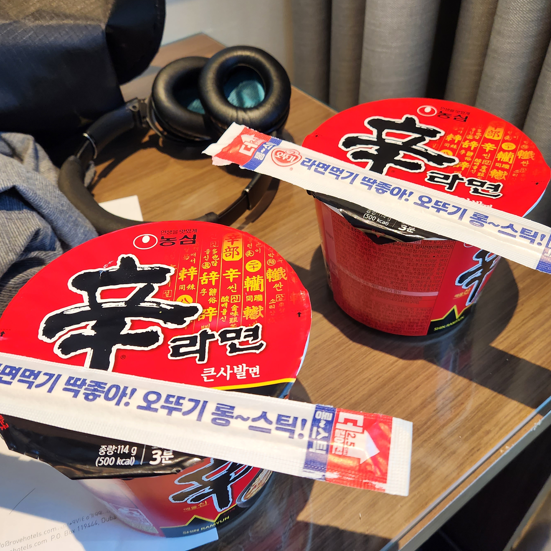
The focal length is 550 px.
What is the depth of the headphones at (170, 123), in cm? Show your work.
Edges: (92, 225), (286, 73)
Physical size ≈ 22.4 cm
Apparent size = √((286 − 92)² + (225 − 73)²) = 246 px
Distance = focal length × physical size / apparent size = 550 × 22.4 / 246 = 50.1 cm
